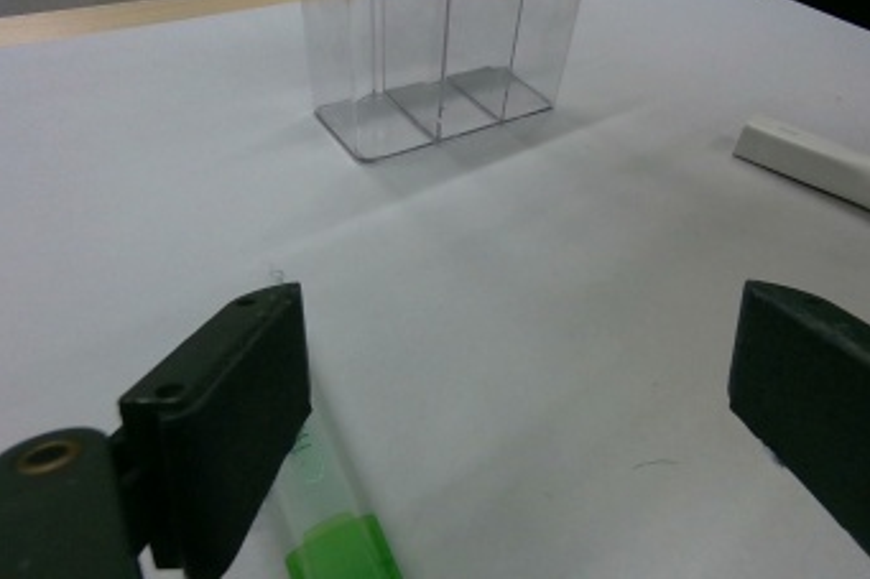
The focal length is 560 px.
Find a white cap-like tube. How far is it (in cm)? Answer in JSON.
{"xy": [833, 169], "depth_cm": 28.0}
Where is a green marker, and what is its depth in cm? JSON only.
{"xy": [330, 536], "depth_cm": 13.6}
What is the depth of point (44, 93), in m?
0.278
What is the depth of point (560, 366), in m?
0.195
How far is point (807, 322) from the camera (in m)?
0.079
